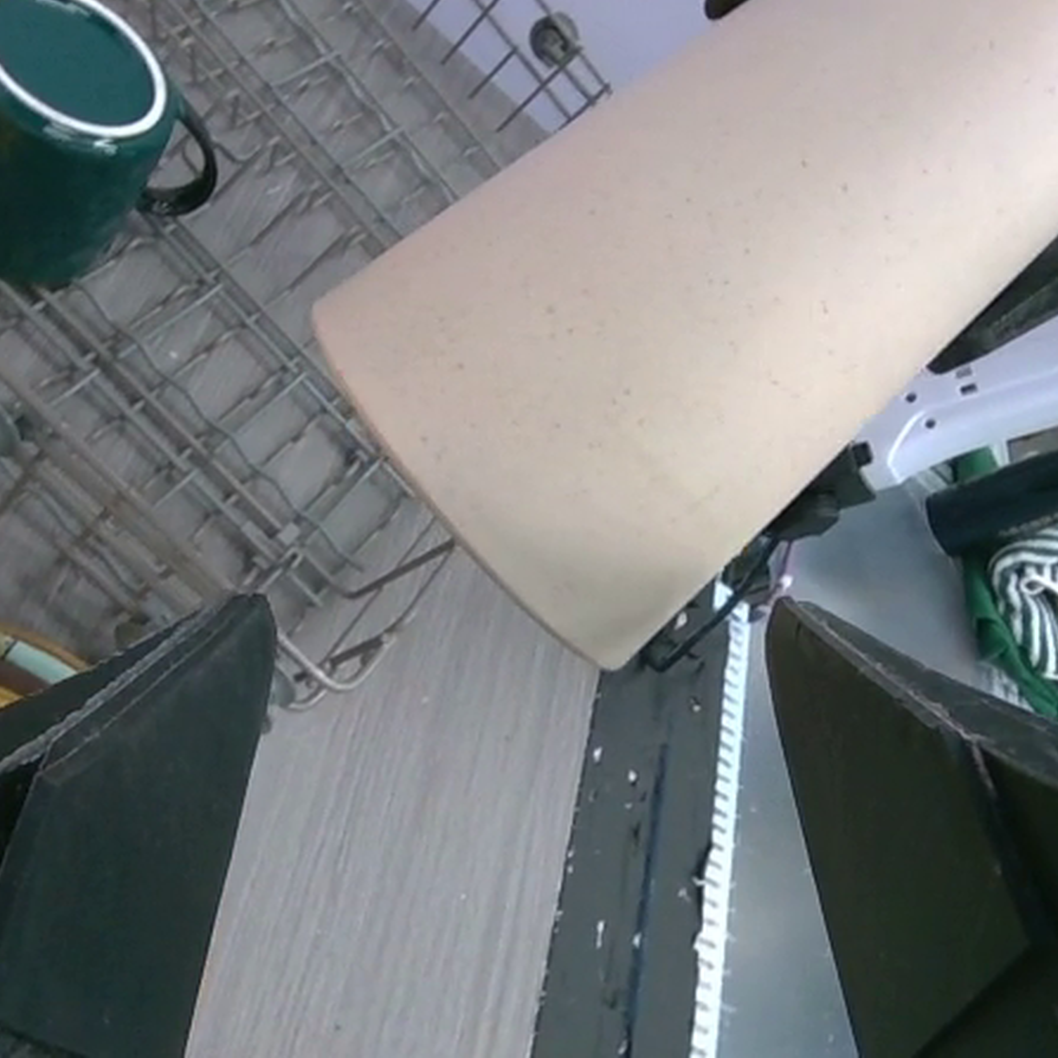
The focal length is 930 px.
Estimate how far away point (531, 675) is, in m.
0.51
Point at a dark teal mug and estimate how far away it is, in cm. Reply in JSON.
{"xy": [31, 133], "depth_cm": 32.3}
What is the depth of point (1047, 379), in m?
0.48
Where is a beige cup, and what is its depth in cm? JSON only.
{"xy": [637, 337], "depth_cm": 12.0}
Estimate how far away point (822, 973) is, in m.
0.59
